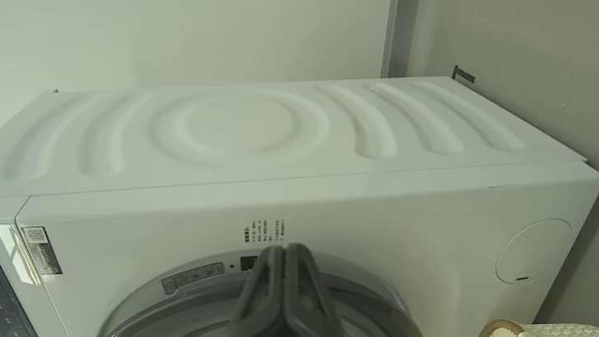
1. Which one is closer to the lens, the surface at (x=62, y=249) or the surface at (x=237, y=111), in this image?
the surface at (x=62, y=249)
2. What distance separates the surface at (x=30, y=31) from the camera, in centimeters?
87.9cm
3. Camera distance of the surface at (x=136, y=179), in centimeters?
44.7cm
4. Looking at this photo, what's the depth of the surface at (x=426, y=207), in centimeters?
46.3cm
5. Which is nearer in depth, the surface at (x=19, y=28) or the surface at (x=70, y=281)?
the surface at (x=70, y=281)
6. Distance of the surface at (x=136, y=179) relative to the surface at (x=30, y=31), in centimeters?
66.7cm
